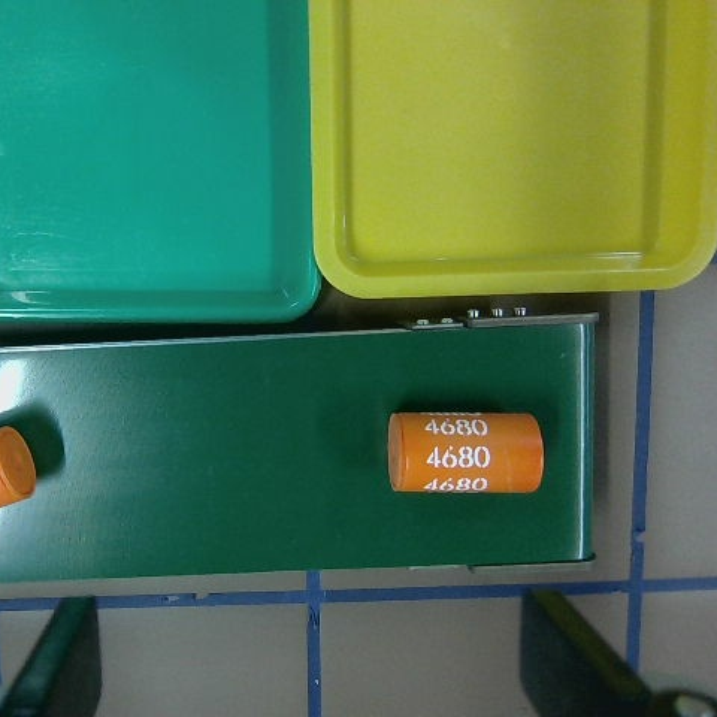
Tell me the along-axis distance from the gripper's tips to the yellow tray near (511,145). About 33.0 cm.
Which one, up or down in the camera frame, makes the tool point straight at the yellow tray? Looks like up.
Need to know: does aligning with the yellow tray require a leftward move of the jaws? no
